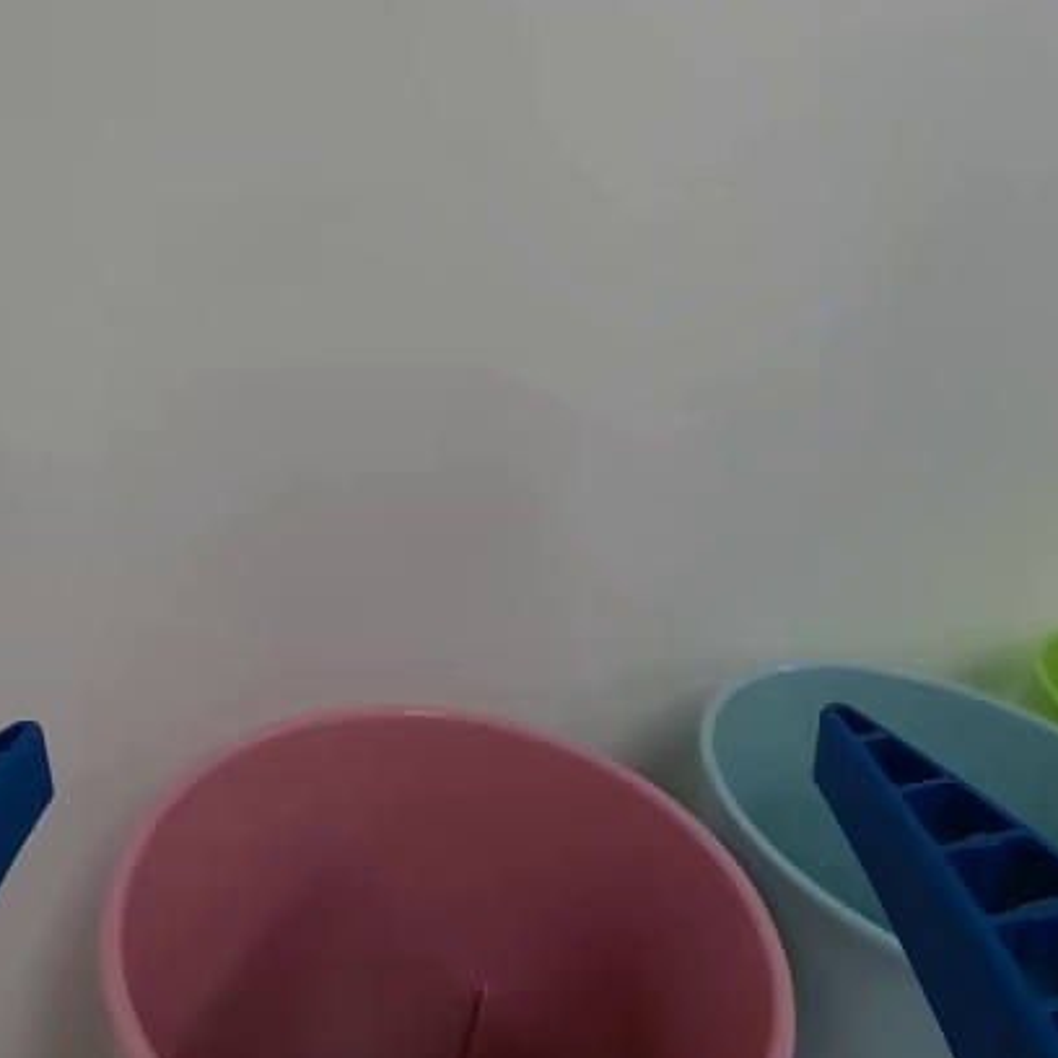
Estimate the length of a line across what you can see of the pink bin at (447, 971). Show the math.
Real size ~ 15.5 cm
Edges: (105, 995), (792, 995)
Apparent size = 792 - 105 = 687 px
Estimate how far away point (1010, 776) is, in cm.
37.4
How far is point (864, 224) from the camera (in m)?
0.334
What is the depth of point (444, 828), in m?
0.329
